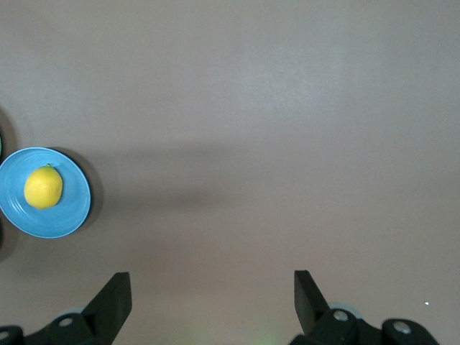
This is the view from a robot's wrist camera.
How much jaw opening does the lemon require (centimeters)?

Approx. 7.8 cm.

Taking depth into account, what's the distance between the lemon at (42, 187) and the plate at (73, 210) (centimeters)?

Approx. 8.4 cm.

